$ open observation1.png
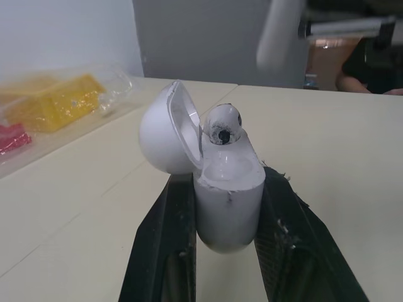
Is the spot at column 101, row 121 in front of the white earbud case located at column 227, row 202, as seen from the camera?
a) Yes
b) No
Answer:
b) No
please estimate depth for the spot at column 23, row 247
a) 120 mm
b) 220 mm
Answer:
b) 220 mm
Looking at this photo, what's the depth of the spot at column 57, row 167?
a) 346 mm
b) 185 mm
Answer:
a) 346 mm
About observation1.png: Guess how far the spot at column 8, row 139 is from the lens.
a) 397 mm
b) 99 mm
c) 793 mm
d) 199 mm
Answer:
a) 397 mm
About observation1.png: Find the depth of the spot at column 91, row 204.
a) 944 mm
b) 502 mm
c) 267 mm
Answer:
c) 267 mm
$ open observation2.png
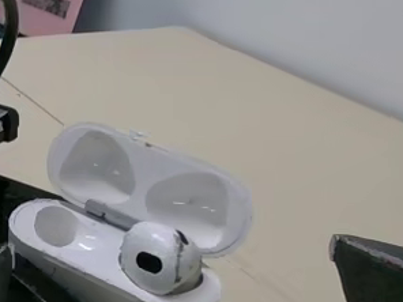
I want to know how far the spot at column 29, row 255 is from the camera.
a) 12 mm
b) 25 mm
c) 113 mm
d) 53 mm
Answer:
c) 113 mm
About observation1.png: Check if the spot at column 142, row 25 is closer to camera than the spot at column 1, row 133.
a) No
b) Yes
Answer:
a) No
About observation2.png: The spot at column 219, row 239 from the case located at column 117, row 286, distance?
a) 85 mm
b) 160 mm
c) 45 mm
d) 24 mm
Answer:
d) 24 mm
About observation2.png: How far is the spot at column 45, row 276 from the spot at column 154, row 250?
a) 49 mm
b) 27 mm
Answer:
b) 27 mm
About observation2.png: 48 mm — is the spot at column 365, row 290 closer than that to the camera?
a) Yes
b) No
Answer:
b) No
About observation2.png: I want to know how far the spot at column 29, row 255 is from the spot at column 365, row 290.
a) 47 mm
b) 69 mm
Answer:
b) 69 mm
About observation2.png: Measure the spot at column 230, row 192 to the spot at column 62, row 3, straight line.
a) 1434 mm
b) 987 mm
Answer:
b) 987 mm
